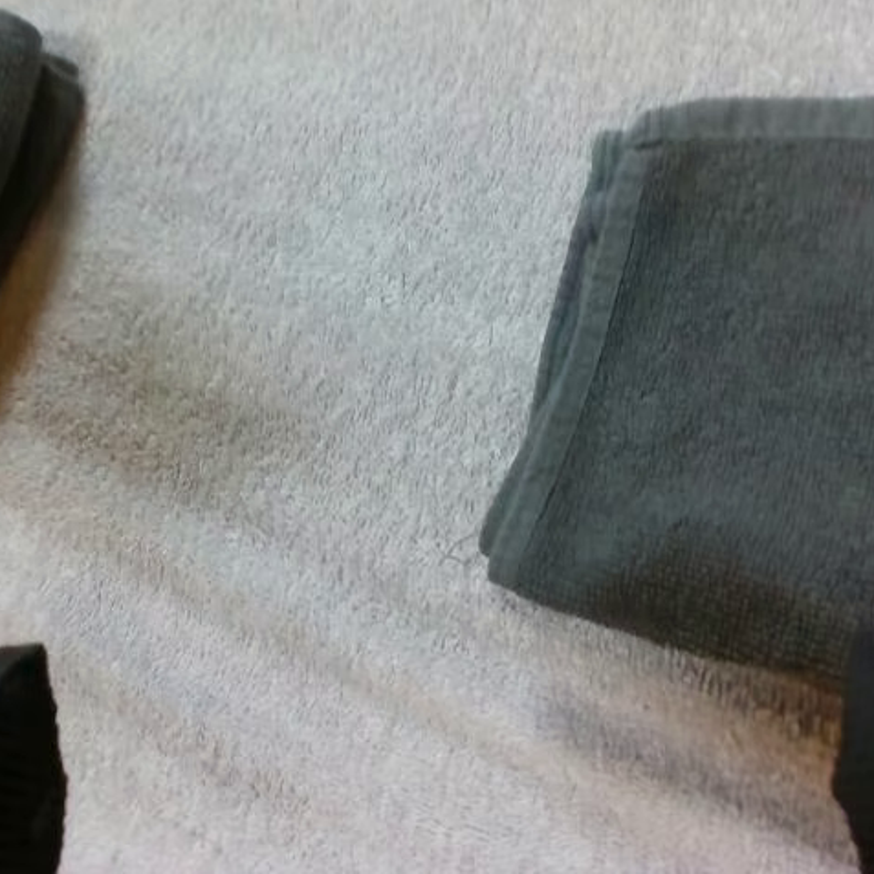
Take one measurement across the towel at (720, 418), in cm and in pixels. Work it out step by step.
True size ≈ 15.5 cm
Opposite edges: (720, 101), (720, 656)
Apparent size = 656 - 101 = 555 px
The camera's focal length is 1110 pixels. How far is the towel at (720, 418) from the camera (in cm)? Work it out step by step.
Distance = focal length * true size / apparent size = 1110 * 15.5 / 555 = 31.0 cm
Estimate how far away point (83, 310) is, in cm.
43.1
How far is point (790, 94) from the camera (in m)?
0.310
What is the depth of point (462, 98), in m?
0.364
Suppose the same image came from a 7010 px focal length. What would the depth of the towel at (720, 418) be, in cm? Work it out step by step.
Distance = focal length * true size / apparent size = 7010 * 15.5 / 555 = 195.8 cm
